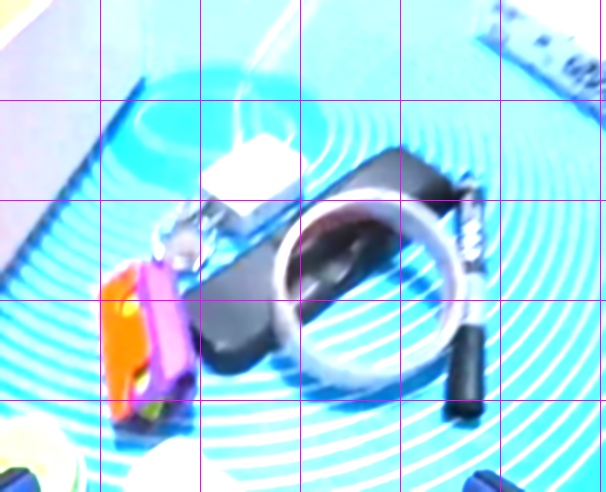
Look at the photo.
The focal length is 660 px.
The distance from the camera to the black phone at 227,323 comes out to 29 centimetres.
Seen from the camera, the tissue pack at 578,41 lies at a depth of 41 centimetres.
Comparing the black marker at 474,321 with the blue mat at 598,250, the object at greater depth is the blue mat.
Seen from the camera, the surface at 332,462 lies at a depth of 26 centimetres.
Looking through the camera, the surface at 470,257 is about 32 centimetres away.
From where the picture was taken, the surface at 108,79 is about 37 centimetres away.
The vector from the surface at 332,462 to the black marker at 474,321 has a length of 9 centimetres.
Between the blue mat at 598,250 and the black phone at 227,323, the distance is 21 centimetres.
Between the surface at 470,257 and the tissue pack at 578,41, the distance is 20 centimetres.
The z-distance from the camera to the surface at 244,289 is 31 centimetres.
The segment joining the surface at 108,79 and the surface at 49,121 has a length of 6 centimetres.
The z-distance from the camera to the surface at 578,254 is 34 centimetres.
